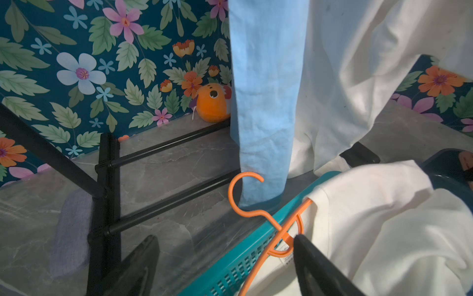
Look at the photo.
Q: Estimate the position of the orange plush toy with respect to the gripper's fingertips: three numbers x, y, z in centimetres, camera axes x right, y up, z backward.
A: (-4.7, 16.5, -34.6)
